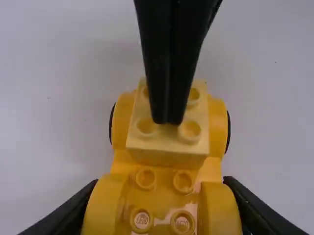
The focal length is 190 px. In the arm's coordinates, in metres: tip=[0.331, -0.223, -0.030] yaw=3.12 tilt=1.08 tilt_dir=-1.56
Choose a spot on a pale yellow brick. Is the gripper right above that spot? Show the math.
Pale yellow brick: pixel (167, 150)
Where the gripper would land: (162, 188)
Offset right in the image ≈ 0.004 m
Offset up in the image ≈ 0.005 m
Image right, in the arm's axes = (cos(yaw), sin(yaw)) = (cos(3.12), sin(3.12)) = (-1.000, 0.022)
Image up, in the arm's axes = (-sin(yaw), cos(yaw)) = (-0.022, -1.000)
Move = offset right * image right + offset up * image up = 0.004 * (-1.000, 0.022) + 0.005 * (-0.022, -1.000) = (-0.004, -0.005) m
New position = tip + move = (0.331, -0.223) + (-0.004, -0.005) = (0.327, -0.228) m
Length of the move = sqrt((-0.004)^2 + (-0.005)^2) = 0.006 m
Lined up (within 0.02 m)? 0.006 < 0.02, so yes
